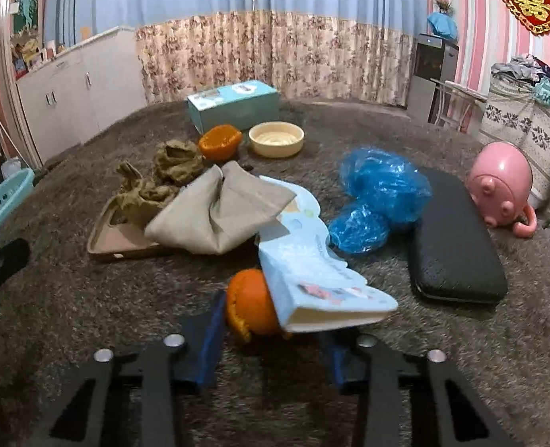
Determine whether the beige cloth pouch at (220, 212) is positioned farther from the camera than the orange peel at (249, 307). yes
Which one is more distant from the lens: the light blue booklet at (323, 283) or the brown phone case at (121, 240)? the brown phone case
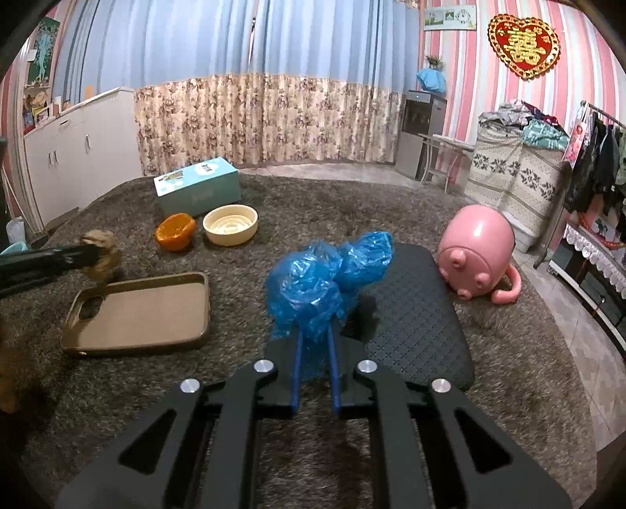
Determine whether the brown phone case at (141, 311) is positioned farther from the camera than the cream bowl at (231, 225). no
Which one is more distant from the lens: the surface at (225, 104) or the crumpled blue plastic bag at (325, 278)? the surface at (225, 104)
